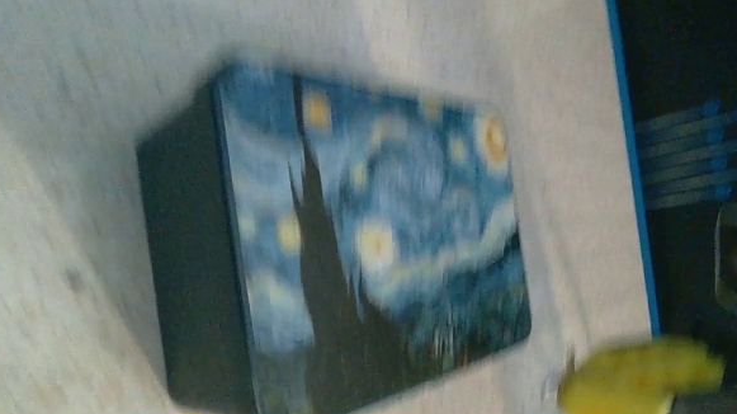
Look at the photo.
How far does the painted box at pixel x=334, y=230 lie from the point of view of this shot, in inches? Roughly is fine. 7 in
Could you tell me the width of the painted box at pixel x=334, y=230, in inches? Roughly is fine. 5 in
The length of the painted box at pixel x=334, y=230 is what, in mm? 180 mm
